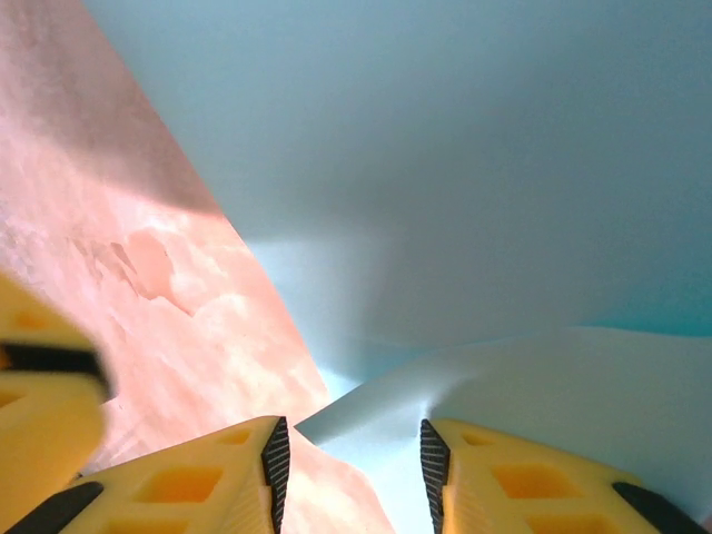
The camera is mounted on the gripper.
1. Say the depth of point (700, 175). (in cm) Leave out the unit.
4.9
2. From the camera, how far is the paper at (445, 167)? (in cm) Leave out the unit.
6.7
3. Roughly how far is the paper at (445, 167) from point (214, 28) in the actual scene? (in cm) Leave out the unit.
5.5
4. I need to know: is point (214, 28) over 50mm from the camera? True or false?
true
